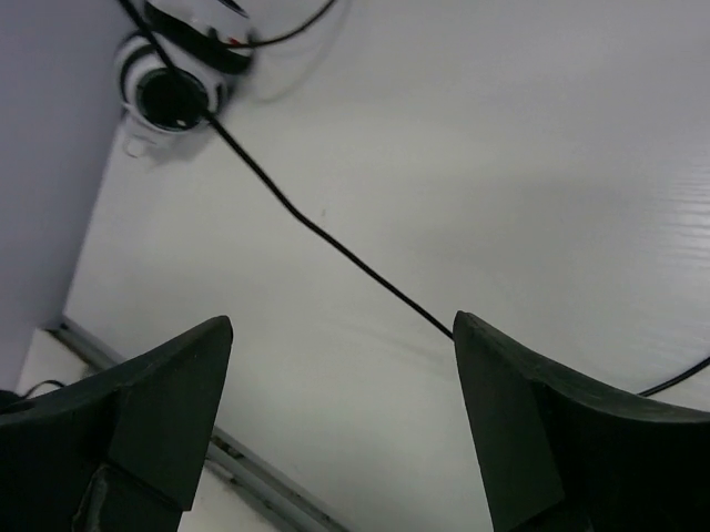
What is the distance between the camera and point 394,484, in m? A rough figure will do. 0.25 metres
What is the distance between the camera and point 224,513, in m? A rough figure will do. 0.33 metres
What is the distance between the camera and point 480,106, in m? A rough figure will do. 0.27 metres
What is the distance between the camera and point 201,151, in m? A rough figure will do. 0.46 metres
